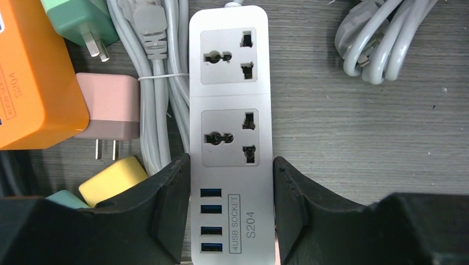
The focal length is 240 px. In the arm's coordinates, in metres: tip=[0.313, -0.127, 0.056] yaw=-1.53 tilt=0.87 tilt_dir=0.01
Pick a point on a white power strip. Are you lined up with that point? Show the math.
White power strip: at (232, 181)
Where the gripper would land if it went straight down: (230, 162)
Offset right in the image ~ 0.001 m
Offset up in the image ~ -0.008 m
Image right, in the arm's axes = (cos(yaw), sin(yaw)) = (cos(-1.53), sin(-1.53)) = (0.041, -0.999)
Image up, in the arm's axes = (-sin(yaw), cos(yaw)) = (0.999, 0.041)
Move = offset right * image right + offset up * image up = 0.001 * (0.041, -0.999) + (-0.008) * (0.999, 0.041) = (-0.008, -0.001) m
New position = tip + move = (0.313, -0.127) + (-0.008, -0.001) = (0.305, -0.128) m
Length of the move = sqrt((-0.008)**2 + (-0.001)**2) = 0.008 m
Lined up (within 0.02 m)? 0.008 < 0.02, so yes
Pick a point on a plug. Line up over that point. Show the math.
Plug: at (111, 90)
Where the gripper would land if it went straight down: (230, 162)
Offset right in the image ~ -0.080 m
Offset up in the image ~ 0.048 m
Image right, in the arm's axes = (cos(yaw), sin(yaw)) = (cos(-1.53), sin(-1.53)) = (0.041, -0.999)
Image up, in the arm's axes = (-sin(yaw), cos(yaw)) = (0.999, 0.041)
Move = offset right * image right + offset up * image up = -0.080 * (0.041, -0.999) + 0.048 * (0.999, 0.041) = (0.045, 0.082) m
New position = tip + move = (0.313, -0.127) + (0.045, 0.082) = (0.358, -0.045) m
Length of the move = sqrt(0.045**2 + 0.082**2) = 0.094 m
Lined up before the move (within 0.02 m)? 0.094 >= 0.02, so no
